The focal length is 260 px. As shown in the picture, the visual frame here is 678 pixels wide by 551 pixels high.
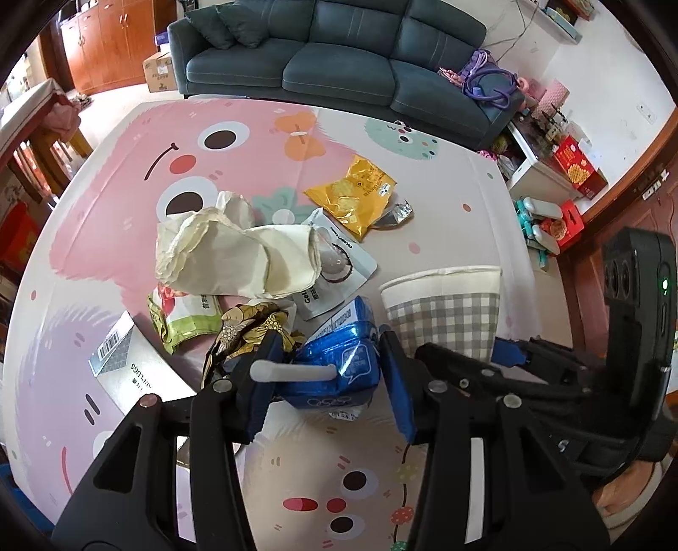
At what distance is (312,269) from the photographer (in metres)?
0.145

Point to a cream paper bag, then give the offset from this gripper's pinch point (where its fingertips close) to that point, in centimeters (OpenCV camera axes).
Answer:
(229, 254), offset (-5.3, -4.1, -0.2)

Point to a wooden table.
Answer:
(38, 123)

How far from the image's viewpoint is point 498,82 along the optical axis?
3.471ft

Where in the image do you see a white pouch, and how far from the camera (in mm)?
(335, 271), 219 mm

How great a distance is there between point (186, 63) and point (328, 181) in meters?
1.605

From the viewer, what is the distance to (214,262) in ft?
0.421

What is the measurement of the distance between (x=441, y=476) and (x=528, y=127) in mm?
2116

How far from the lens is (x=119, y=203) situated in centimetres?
21.1

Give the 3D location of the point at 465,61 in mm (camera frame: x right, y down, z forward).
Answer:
(982, -1522, 1295)

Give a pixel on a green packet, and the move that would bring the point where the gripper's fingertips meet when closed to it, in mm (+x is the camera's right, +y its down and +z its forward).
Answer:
(187,316), offset (-95, -2, 19)

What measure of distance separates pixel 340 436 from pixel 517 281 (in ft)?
0.856

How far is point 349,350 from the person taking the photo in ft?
0.337

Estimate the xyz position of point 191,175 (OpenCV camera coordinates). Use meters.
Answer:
(-0.154, -0.100, 0.244)

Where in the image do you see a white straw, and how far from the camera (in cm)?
[293,371], 8.6 cm

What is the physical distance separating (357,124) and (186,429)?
0.383 metres

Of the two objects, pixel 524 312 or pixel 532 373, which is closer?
pixel 532 373

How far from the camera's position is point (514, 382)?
9.4cm

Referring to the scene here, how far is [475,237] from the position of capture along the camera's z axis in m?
0.274

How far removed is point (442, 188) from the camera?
0.992ft

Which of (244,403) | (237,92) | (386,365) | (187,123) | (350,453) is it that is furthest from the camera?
(237,92)

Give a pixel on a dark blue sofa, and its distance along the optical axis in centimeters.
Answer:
(339,64), 117.9 centimeters

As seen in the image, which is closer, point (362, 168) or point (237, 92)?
point (362, 168)
